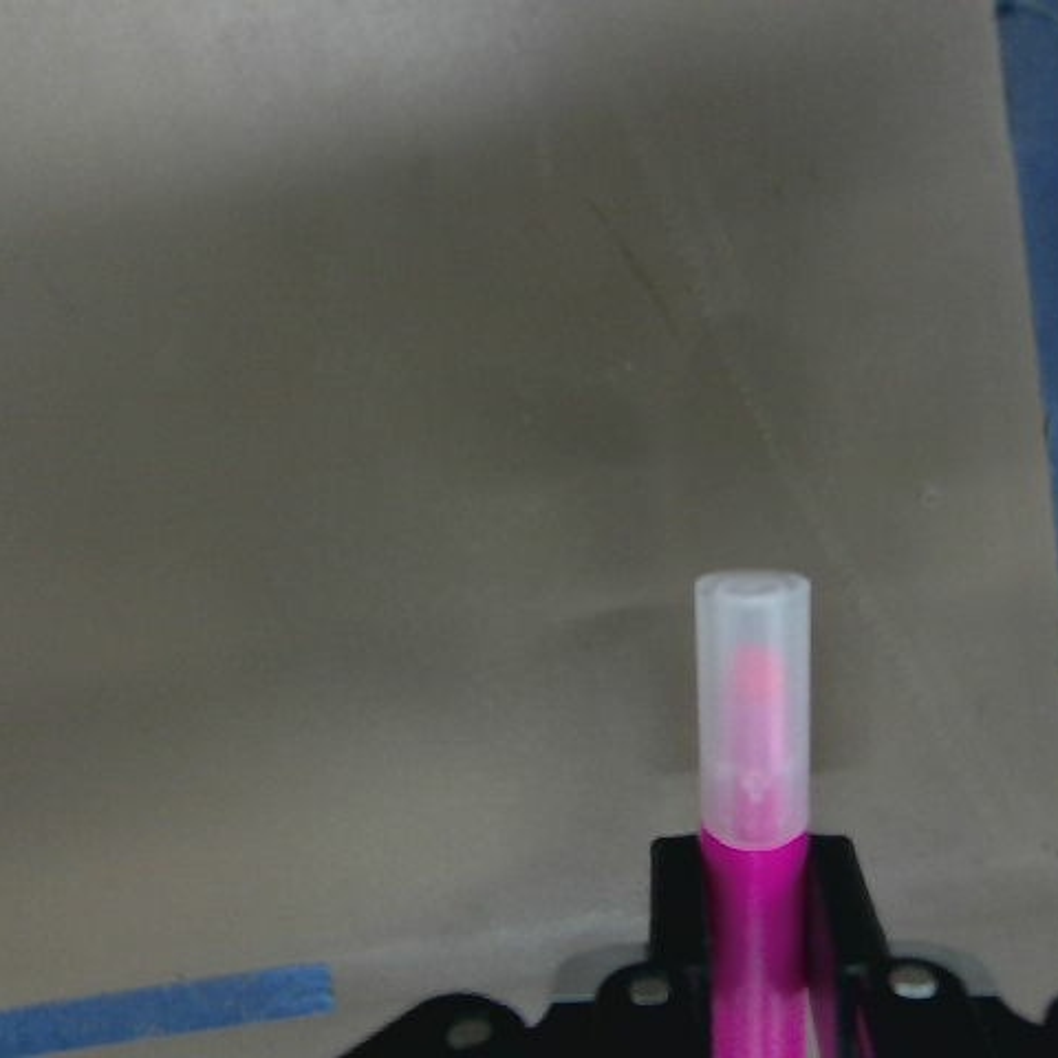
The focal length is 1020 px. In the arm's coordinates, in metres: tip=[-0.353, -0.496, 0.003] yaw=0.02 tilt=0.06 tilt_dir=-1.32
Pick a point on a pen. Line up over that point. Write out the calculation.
Pen: pixel (750, 611)
Going straight down, the gripper lands at: (751, 899)
Offset right in the picture ~ 0.000 m
Offset up in the picture ~ 0.050 m
Picture right, in the arm's axes = (cos(yaw), sin(yaw)) = (cos(0.02), sin(0.02)) = (1.000, 0.020)
Picture up, in the arm's axes = (-sin(yaw), cos(yaw)) = (-0.020, 1.000)
Move = offset right * picture right + offset up * picture up = 0.000 * (1.000, 0.020) + 0.050 * (-0.020, 1.000) = (-0.001, 0.050) m
Goal = tip + move = (-0.353, -0.496) + (-0.001, 0.050) = (-0.354, -0.446) m
Length of the move = sqrt((-0.001)**2 + 0.050**2) = 0.050 m
Lined up before the move (within 0.02 m)? 0.050 >= 0.02, so no
